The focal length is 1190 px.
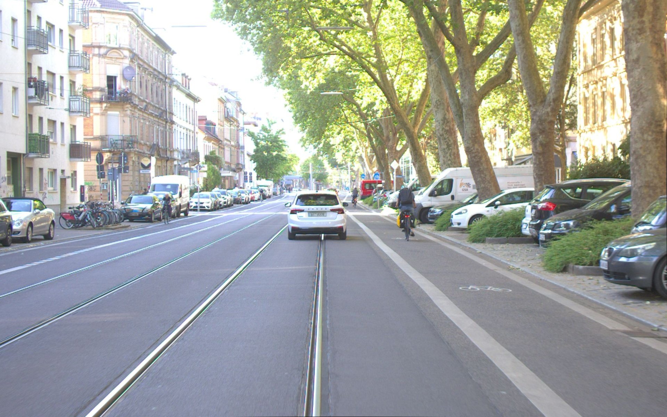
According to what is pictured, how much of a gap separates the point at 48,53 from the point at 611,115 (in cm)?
3356

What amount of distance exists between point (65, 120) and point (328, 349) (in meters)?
59.3

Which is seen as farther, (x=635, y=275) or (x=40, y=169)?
(x=40, y=169)

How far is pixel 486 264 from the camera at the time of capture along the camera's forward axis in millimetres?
23838

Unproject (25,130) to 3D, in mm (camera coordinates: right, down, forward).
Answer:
(-14894, -3567, 57901)

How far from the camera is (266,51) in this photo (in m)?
64.2

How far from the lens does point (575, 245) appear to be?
2236 centimetres

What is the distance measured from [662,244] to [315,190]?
741 inches

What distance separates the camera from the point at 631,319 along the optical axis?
14455 mm

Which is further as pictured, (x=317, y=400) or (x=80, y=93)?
(x=80, y=93)

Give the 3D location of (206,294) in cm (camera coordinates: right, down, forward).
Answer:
(-171, 124, 1634)

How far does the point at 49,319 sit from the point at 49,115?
169 ft

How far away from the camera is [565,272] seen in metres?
21.3

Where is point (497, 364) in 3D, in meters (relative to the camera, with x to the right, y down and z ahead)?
(1.44, 1.37, 10.31)

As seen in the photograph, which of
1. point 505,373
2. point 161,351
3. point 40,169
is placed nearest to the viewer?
point 505,373

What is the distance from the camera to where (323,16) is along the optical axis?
210ft

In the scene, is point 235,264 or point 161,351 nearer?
point 161,351

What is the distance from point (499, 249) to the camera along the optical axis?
94.0ft

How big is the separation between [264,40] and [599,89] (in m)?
23.9

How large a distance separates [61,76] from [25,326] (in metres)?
56.2

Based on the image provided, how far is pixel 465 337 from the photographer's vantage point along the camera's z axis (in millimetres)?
12071

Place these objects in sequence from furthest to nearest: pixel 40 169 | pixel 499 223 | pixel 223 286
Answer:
pixel 40 169, pixel 499 223, pixel 223 286

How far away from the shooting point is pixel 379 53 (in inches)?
2801
